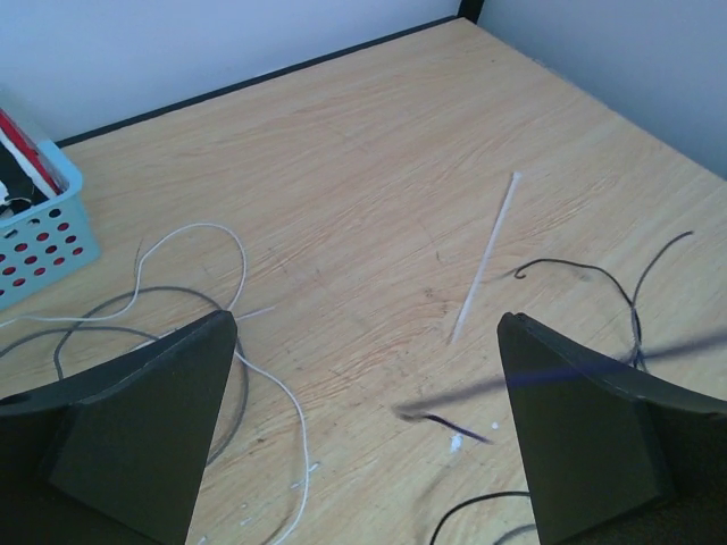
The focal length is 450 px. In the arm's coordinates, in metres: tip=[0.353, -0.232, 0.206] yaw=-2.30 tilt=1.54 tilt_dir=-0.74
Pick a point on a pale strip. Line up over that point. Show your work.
Pale strip: pixel (485, 256)
Going straight down, the gripper lands at: (322, 475)
Offset right in the image ≈ 0.149 m
Offset up in the image ≈ 0.206 m
Image right, in the arm's axes = (cos(yaw), sin(yaw)) = (cos(-2.30), sin(-2.30)) = (-0.666, -0.746)
Image up, in the arm's axes = (-sin(yaw), cos(yaw)) = (0.746, -0.666)
Move = offset right * image right + offset up * image up = 0.149 * (-0.666, -0.746) + 0.206 * (0.746, -0.666) = (0.054, -0.248) m
New position = tip + move = (0.353, -0.232) + (0.054, -0.248) = (0.407, -0.480) m
Distance to move = sqrt(0.054^2 + (-0.248)^2) = 0.254 m
Lined up before moving (within 0.02 m)? 0.254 >= 0.02, so no
